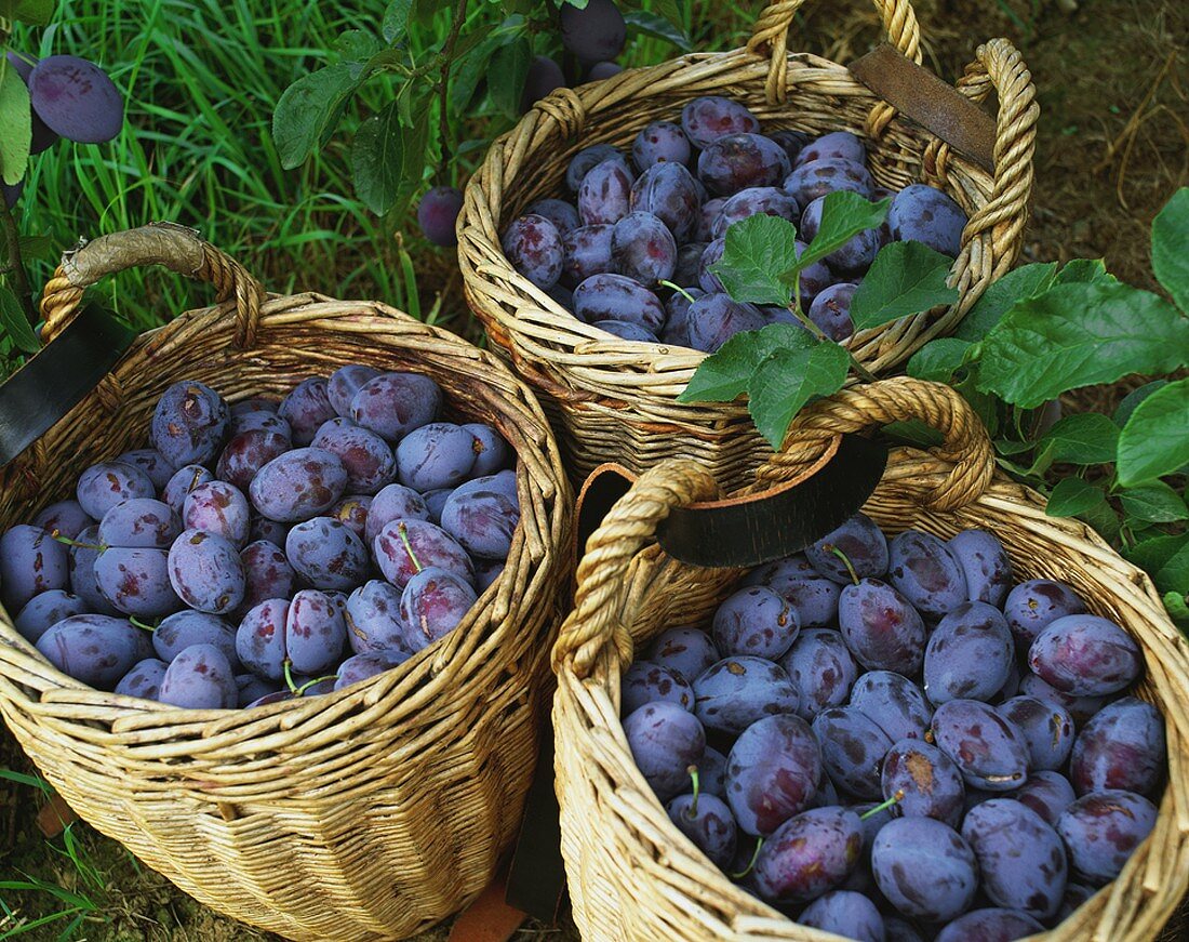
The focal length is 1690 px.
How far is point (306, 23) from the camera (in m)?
1.14
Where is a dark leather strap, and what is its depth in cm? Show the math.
Position in the image: (929, 103)
Edge pixels: (863, 56), (994, 150)
Apparent size = sqrt((994 - 863)^2 + (150 - 56)^2) = 161 px
Actual size: about 8.2 cm
Distance from the camera = focal length * actual size / apparent size = 1690 * 8.2 / 161 = 86.1 cm
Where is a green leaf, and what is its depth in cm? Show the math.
Position in the image: (740, 361)
Edge pixels: (678, 401), (799, 327)
Apparent size = sqrt((799 - 678)^2 + (401 - 327)^2) = 142 px
Actual size: about 6.0 cm
Distance from the camera = focal length * actual size / apparent size = 1690 * 6.0 / 142 = 71.4 cm
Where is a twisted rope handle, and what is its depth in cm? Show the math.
Position in the image: (883, 412)
Edge pixels: (788, 428), (988, 440)
Apparent size = sqrt((988 - 788)^2 + (440 - 428)^2) = 200 px
Actual size: about 8.3 cm
Distance from the camera = focal length * actual size / apparent size = 1690 * 8.3 / 200 = 70.1 cm
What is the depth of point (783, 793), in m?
0.66
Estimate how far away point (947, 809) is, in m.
0.66
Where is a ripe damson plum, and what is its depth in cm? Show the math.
Position in the image: (1017, 857)
Edge pixels: (984, 801), (1054, 915)
Apparent size = sqrt((1054 - 984)^2 + (915 - 801)^2) = 134 px
Actual size: about 5.0 cm
Distance from the camera = focal length * actual size / apparent size = 1690 * 5.0 / 134 = 63.1 cm
